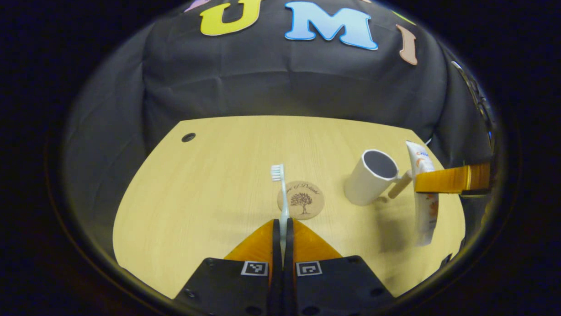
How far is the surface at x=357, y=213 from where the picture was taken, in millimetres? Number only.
256
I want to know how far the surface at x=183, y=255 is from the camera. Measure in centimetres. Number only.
16.9
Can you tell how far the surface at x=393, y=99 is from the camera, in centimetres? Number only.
51.2
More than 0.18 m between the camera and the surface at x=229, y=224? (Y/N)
Y
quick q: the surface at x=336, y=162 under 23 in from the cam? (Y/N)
Y
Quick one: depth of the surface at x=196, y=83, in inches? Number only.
22.1
